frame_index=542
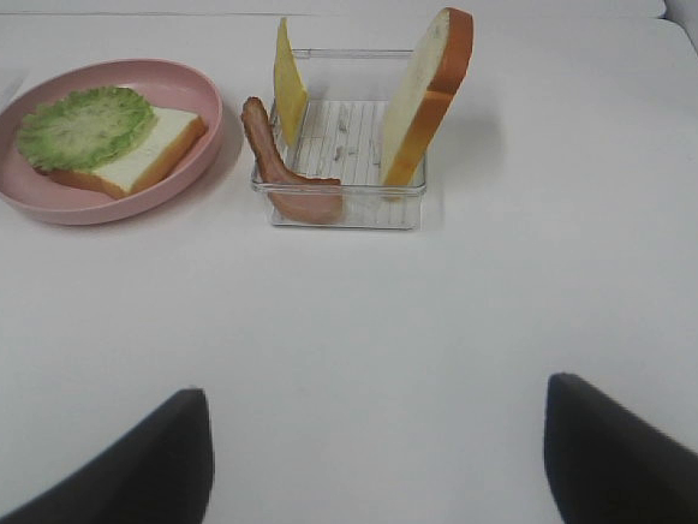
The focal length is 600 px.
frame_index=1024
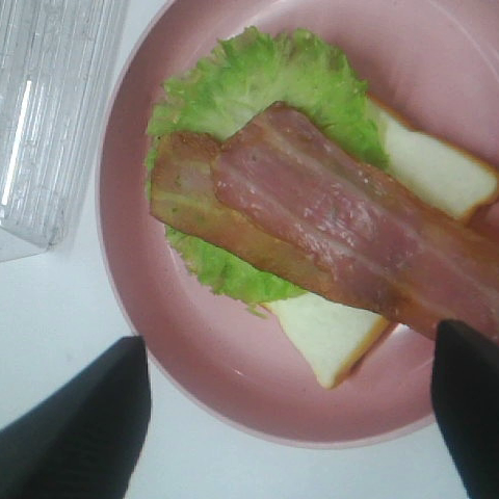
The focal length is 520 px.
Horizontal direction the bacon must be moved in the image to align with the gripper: left.
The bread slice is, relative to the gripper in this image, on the right.
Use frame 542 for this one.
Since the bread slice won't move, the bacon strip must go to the left in the image to meet it.
